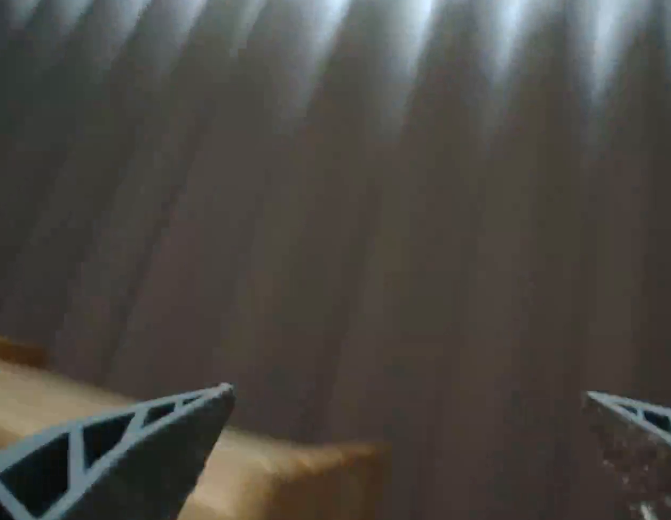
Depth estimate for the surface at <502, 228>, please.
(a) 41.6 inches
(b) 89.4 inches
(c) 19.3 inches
a
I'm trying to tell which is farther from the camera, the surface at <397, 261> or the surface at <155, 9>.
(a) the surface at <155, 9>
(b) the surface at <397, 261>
a
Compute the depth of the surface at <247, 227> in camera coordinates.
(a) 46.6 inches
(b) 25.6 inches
a
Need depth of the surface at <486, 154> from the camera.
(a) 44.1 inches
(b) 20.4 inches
a
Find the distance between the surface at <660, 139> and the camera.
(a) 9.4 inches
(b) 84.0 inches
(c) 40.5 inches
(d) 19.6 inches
c
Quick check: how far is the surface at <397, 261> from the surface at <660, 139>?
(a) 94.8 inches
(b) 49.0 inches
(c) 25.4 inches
c
